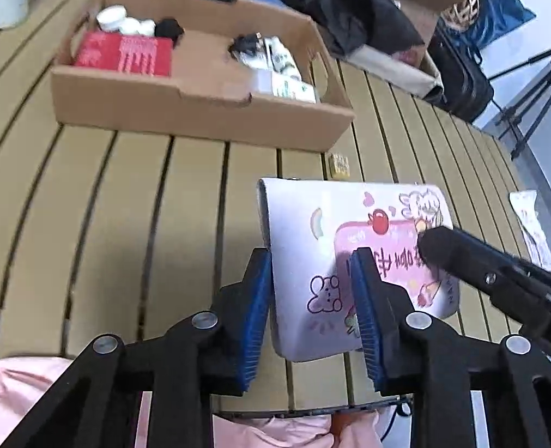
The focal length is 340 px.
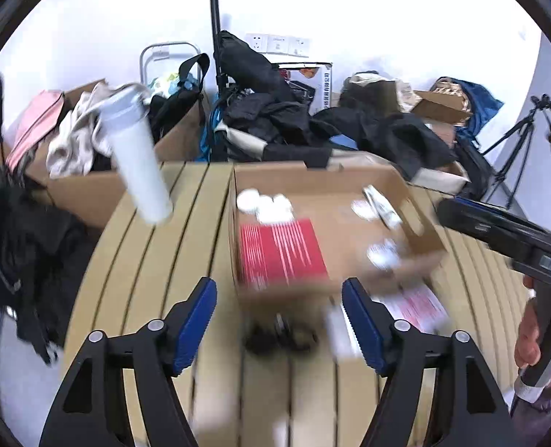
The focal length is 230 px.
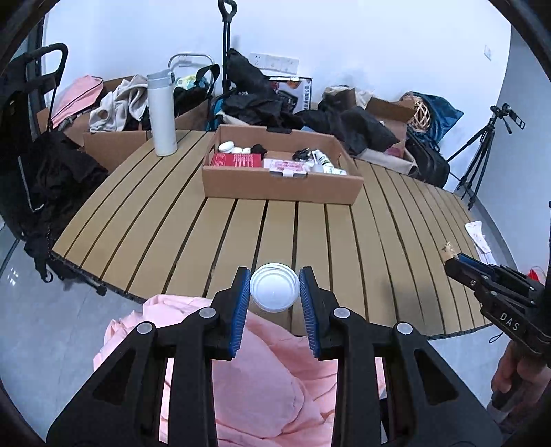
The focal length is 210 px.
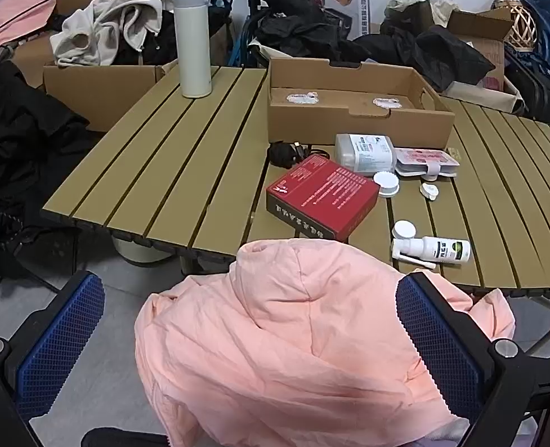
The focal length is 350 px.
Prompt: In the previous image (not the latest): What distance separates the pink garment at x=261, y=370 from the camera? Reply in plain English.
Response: 14.5 centimeters, roughly.

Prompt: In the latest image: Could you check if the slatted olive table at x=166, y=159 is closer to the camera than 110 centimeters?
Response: Yes

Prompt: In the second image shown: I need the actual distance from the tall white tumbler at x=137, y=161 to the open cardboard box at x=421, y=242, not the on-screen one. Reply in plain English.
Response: Estimated: 46.8 centimeters.

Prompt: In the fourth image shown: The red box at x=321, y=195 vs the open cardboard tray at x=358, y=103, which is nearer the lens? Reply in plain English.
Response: I'd say the red box.

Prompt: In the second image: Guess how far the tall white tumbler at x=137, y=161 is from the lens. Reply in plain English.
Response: It's 26.1 centimeters away.

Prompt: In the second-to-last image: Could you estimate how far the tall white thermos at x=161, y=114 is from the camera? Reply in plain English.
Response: About 41.0 centimeters.

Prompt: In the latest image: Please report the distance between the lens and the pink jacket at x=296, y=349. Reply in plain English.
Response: It's roughly 25.6 centimeters from the lens.

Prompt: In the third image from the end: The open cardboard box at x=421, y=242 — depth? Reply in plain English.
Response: 33.3 centimeters from the camera.

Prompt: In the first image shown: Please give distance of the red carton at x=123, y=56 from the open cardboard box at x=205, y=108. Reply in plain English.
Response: About 11.4 centimeters.

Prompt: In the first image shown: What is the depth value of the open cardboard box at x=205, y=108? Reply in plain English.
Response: It's 29.8 centimeters away.

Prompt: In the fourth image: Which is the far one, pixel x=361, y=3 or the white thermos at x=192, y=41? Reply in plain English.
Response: Pixel x=361, y=3 is more distant.

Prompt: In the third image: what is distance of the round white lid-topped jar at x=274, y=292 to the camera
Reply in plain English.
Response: Depth: 11.4 centimeters.

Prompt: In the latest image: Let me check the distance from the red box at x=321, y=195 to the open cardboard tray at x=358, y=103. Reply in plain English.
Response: 33.5 centimeters

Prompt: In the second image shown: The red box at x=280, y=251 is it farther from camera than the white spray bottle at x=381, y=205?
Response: No

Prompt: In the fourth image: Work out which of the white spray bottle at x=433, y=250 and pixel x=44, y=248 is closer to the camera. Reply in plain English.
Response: The white spray bottle at x=433, y=250, it seems.

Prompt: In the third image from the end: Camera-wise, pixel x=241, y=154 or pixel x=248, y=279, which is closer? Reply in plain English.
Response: Pixel x=248, y=279, it seems.

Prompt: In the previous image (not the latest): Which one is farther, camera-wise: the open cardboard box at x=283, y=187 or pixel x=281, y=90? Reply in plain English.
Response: Pixel x=281, y=90, I'd say.

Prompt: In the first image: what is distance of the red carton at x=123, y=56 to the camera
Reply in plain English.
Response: Estimated at 29.5 centimeters.

